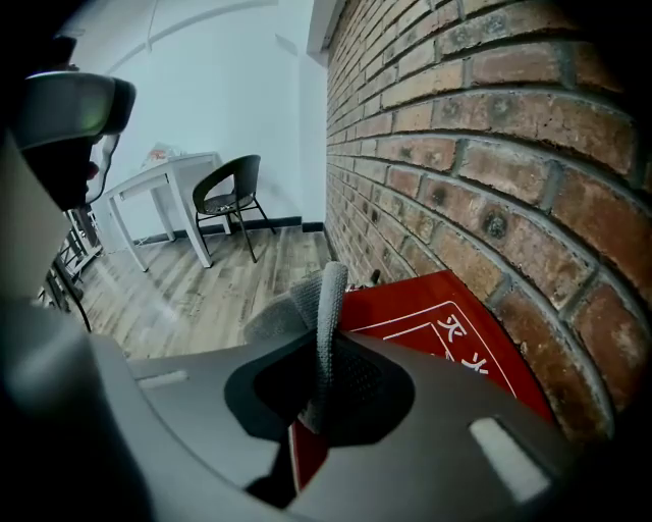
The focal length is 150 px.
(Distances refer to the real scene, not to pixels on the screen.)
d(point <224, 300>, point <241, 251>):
49 centimetres
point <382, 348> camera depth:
7 centimetres
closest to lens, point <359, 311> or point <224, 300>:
Point <359, 311>
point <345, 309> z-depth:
13 centimetres
